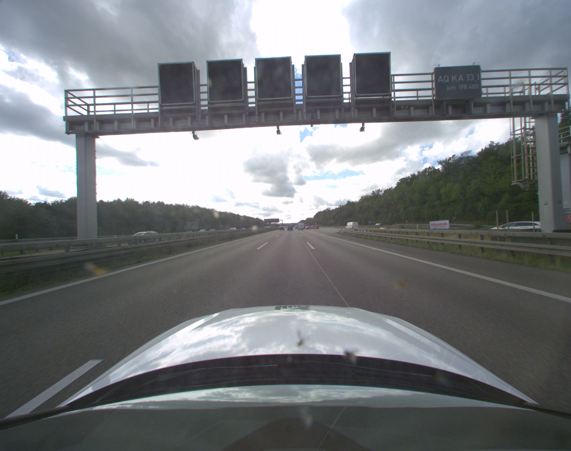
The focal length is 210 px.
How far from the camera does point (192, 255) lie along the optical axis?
1157cm

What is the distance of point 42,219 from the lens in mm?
41156

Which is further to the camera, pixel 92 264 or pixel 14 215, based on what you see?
pixel 14 215

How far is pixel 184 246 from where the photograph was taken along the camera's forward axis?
16262mm

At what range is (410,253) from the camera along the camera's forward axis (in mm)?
11468

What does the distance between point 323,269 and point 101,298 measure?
19.6ft

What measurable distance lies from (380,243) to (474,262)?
31.1 feet

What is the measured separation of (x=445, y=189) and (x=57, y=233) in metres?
99.7

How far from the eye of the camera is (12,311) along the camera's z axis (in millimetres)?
4140

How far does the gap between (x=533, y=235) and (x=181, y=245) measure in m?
17.9

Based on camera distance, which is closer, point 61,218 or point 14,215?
point 14,215

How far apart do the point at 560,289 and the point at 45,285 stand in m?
13.1

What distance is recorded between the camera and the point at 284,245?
17064mm

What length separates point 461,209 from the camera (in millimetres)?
55893

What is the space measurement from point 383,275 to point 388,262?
8.03 ft

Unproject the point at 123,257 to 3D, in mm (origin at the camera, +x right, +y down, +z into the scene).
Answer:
(-7531, 1482, 9707)

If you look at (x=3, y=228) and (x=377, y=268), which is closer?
(x=377, y=268)

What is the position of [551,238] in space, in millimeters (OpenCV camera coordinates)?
(9988, 544, 8147)

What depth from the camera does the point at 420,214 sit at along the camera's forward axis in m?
72.1

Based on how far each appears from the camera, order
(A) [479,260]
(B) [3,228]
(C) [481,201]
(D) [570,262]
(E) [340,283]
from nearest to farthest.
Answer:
(E) [340,283] < (D) [570,262] < (A) [479,260] < (B) [3,228] < (C) [481,201]

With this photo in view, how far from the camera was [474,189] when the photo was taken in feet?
180

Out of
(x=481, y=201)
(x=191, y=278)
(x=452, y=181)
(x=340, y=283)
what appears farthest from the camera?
(x=452, y=181)

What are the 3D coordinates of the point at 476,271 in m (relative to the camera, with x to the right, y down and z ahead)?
(5.87, 1.47, 6.70)
